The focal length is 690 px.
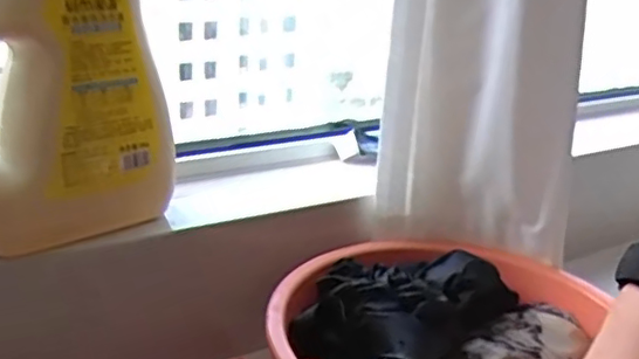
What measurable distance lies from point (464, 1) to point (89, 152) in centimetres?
42.7

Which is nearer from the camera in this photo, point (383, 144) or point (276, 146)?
point (383, 144)

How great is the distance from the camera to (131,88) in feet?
2.183

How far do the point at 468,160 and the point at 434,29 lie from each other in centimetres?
15.5

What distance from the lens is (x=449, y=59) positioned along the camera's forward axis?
2.558ft

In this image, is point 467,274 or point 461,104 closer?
point 467,274

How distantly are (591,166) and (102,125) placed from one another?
790mm

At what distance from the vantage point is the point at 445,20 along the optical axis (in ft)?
2.532

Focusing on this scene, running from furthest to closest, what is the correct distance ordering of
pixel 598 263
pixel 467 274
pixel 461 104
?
pixel 598 263, pixel 461 104, pixel 467 274

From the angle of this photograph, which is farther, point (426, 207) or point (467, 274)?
point (426, 207)

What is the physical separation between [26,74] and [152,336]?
37.2cm

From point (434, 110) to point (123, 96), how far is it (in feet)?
1.156

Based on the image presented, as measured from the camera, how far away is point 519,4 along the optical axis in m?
0.733

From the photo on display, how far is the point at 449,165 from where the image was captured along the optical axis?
32.60 inches

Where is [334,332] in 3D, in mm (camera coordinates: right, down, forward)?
(14, 152, 692)

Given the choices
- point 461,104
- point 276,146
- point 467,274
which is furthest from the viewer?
point 276,146

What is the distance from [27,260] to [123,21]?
0.248 m

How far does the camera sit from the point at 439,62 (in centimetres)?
78.3

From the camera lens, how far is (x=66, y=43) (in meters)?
0.598

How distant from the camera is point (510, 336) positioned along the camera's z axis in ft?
2.369

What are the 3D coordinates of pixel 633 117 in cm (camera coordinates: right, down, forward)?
(58.6, -11.7, 133.0)

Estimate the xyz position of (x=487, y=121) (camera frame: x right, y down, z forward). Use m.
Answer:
(0.186, -0.065, 0.778)

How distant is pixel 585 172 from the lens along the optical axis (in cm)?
111.6
